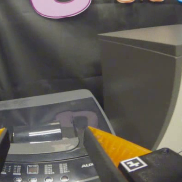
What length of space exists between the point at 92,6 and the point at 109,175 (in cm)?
54.5

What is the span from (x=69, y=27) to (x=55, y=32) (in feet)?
0.18

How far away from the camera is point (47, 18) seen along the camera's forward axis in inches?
17.51

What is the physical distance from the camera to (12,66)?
1.630 feet

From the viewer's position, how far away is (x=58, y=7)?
0.43 meters

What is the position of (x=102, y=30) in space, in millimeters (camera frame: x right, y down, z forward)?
(52, -245, 505)

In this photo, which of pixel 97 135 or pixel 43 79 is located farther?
pixel 43 79

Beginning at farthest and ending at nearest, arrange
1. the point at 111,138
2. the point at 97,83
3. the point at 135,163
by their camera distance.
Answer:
the point at 97,83, the point at 111,138, the point at 135,163

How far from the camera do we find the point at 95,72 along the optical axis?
57.2cm

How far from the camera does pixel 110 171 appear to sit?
0.09m

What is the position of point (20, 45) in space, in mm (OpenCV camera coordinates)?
(-246, -182, 469)

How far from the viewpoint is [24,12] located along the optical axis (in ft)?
1.37

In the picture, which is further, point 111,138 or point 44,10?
point 44,10

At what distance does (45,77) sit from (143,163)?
1.677ft

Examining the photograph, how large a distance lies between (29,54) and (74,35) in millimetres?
182

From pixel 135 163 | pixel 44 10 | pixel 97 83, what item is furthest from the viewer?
pixel 97 83

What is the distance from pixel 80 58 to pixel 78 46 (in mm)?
52

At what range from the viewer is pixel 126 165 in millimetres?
85

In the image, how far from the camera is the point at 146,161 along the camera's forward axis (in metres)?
0.09

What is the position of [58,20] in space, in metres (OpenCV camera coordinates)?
(-0.102, -0.277, 0.457)

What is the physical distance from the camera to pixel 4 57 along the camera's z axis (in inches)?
18.80

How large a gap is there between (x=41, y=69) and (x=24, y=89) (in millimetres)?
114

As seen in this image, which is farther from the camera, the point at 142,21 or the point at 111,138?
the point at 142,21
